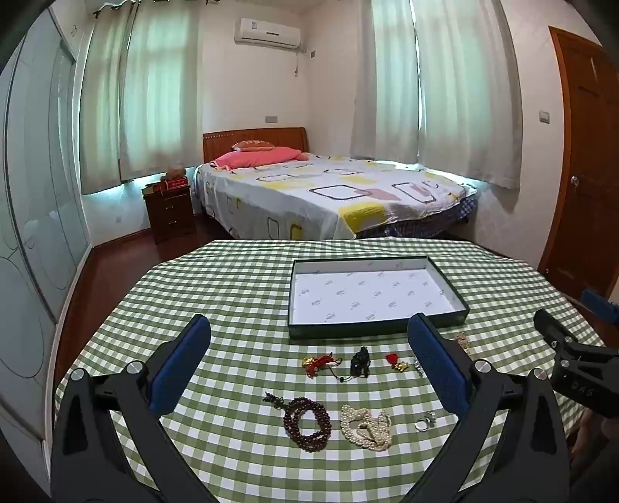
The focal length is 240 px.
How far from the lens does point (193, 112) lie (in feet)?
6.121

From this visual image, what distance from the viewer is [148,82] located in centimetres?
147.7

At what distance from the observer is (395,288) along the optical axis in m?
0.482

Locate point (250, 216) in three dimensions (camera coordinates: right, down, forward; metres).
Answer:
(-0.314, -0.174, 1.230)

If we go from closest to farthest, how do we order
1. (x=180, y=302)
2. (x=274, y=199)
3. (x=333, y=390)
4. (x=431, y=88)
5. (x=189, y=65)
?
(x=333, y=390), (x=180, y=302), (x=274, y=199), (x=431, y=88), (x=189, y=65)

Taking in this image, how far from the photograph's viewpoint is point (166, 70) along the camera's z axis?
1522 mm

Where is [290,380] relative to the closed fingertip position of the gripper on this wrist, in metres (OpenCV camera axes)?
(-0.026, 0.146, 0.165)

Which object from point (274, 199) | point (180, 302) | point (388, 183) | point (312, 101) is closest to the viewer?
point (180, 302)

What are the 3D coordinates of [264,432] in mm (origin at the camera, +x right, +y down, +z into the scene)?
(-54, 219, 220)

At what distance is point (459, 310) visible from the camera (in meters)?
0.382

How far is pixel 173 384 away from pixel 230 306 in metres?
0.392

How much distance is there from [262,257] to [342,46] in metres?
2.706

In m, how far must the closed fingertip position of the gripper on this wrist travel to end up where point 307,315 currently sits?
0.299

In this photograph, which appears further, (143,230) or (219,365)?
(143,230)

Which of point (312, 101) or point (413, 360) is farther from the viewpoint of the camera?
point (312, 101)

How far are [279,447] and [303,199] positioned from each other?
77.2 cm

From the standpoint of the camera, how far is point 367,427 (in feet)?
0.731

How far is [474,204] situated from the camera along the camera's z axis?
1.415m

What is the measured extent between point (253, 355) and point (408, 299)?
0.310m

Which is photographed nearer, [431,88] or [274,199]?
[274,199]

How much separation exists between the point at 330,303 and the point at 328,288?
0.158ft

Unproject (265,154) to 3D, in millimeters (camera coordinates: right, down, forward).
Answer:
(-432, -929, 2176)

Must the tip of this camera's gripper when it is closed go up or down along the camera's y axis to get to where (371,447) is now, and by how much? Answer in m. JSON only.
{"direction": "down", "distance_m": 0.190}

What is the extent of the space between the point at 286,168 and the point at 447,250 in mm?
1412

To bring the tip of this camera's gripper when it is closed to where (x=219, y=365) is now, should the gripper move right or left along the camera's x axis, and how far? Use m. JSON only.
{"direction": "left", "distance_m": 0.137}

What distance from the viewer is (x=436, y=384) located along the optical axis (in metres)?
0.076

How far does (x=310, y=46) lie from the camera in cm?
226.6
